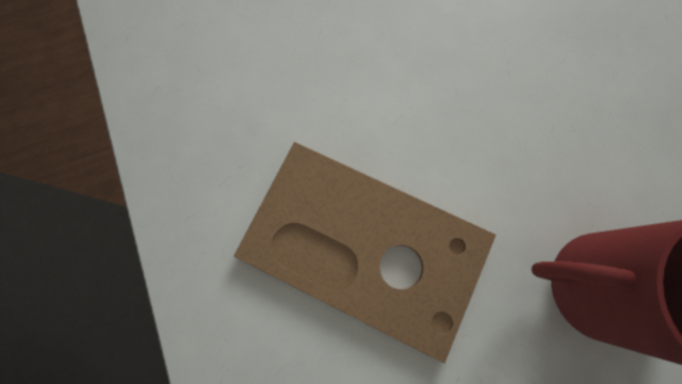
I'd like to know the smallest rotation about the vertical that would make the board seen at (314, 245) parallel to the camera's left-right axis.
around 26°
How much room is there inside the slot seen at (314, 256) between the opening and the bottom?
around 0.4 cm
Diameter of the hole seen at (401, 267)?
around 3.4 cm
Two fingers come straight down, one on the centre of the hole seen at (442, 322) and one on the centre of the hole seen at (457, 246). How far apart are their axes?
around 5.9 cm
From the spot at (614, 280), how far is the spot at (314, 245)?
around 19.4 cm
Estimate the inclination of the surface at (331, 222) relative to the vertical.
around 90°
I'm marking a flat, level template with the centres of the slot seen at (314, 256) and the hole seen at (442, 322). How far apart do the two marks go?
around 10.8 cm
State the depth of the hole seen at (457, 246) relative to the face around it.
around 0.4 cm
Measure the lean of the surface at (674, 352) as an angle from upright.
around 1°
